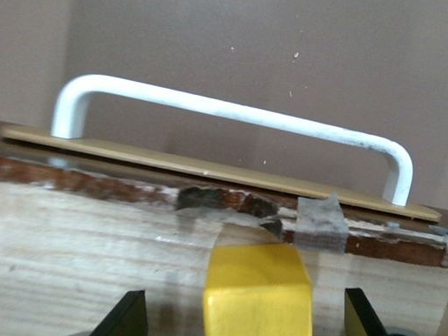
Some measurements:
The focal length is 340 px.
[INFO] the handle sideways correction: left 7.0 cm
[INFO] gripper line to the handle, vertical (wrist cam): up 9.2 cm
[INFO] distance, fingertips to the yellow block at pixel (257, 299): 2.1 cm
